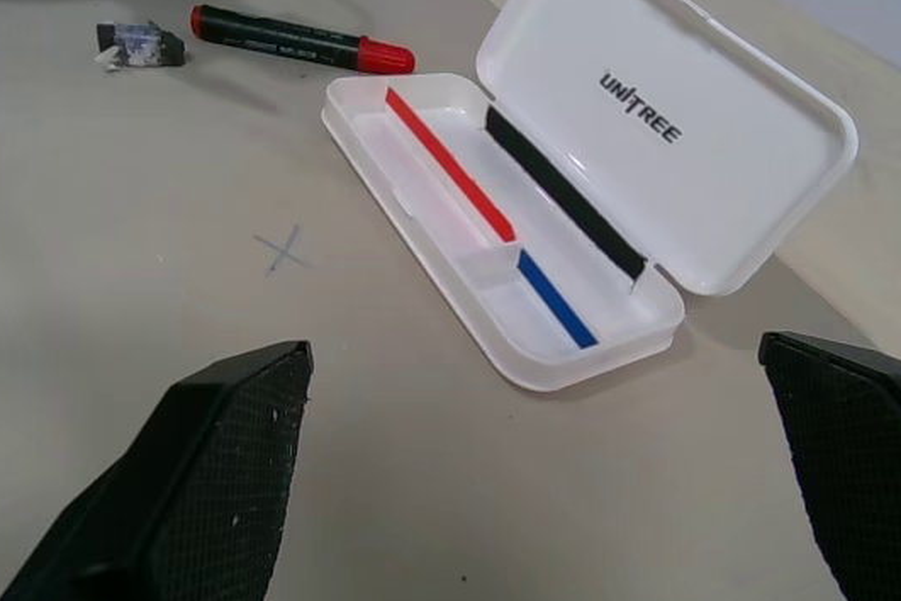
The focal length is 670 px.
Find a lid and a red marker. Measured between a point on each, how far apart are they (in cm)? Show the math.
Lid: at (688, 136), depth ≈ 29.4 cm
Red marker: at (219, 26), depth ≈ 38.0 cm
Offset across the image ≈ 25.7 cm
Depth offset = 38.0 - 29.4 = 8.6 cm
Distance = sqrt(offset across the image^2 + depth offset^2) = sqrt(25.7^2 + 8.6^2) = 27.1 cm
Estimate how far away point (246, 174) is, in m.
0.305
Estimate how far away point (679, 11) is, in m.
0.292
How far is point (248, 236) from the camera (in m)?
0.273
